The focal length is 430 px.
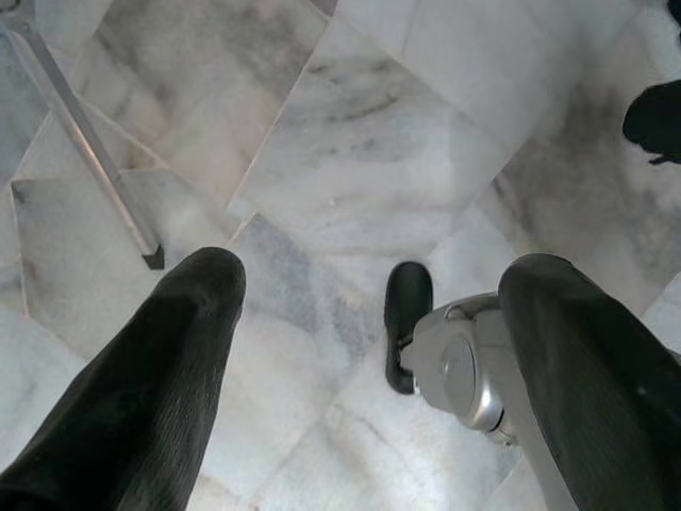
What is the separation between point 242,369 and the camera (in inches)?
24.64

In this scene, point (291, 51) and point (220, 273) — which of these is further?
point (291, 51)

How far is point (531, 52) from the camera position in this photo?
63.9 cm

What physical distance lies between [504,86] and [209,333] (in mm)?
677

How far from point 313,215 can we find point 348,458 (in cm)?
36.1

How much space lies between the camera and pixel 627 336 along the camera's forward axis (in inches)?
2.64

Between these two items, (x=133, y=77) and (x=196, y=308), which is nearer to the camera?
(x=196, y=308)

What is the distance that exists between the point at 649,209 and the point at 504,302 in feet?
2.290

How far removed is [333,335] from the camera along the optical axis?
0.630 meters

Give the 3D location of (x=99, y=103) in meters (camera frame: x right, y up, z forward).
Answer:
(-0.358, 0.223, 0.620)

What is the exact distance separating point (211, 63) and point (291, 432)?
1.821ft

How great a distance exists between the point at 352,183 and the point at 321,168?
0.165ft

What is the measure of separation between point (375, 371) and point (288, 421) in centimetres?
14.6

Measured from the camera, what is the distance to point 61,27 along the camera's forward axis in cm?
61.9

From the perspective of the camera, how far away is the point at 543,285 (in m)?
0.086

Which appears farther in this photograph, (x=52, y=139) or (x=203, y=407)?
(x=52, y=139)

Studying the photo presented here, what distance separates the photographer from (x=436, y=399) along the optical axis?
33.8 centimetres

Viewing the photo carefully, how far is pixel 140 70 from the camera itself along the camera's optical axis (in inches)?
24.51

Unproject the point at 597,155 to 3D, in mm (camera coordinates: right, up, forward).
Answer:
(381, 152, 643)

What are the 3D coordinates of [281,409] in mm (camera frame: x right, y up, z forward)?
(-92, -223, 627)

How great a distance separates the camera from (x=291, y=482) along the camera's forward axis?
62.8 cm
